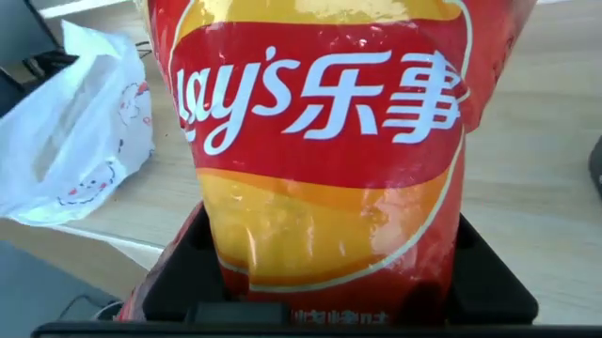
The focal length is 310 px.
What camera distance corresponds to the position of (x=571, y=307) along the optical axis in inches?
8.32

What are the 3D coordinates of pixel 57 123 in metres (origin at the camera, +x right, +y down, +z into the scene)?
(-0.400, -0.081, 0.510)

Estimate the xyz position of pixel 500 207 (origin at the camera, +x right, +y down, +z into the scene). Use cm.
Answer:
(17.5, 3.2, 26.6)

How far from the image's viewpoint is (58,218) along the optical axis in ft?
1.143

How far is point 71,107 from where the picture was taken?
0.518 meters

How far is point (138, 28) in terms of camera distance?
0.690 meters

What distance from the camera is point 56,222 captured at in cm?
35.4

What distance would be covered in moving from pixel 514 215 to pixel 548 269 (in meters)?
0.047

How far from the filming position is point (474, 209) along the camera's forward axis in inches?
10.66

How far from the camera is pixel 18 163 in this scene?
0.468 m

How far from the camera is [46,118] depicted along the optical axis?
494 mm

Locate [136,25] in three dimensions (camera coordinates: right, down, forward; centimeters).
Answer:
(-36.1, -32.7, 68.2)

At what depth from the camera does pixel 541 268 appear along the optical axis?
23.0 centimetres
